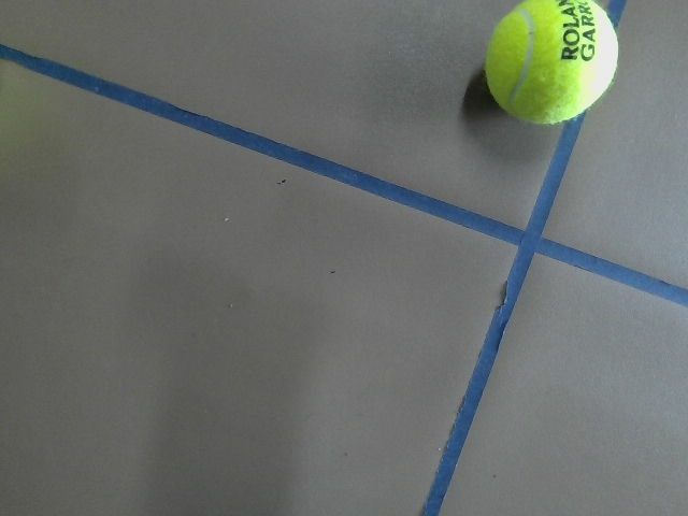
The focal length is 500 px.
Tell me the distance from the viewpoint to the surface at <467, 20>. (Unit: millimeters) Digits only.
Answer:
311
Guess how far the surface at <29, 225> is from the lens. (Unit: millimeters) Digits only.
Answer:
314
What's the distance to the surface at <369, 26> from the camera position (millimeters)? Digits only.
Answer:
311
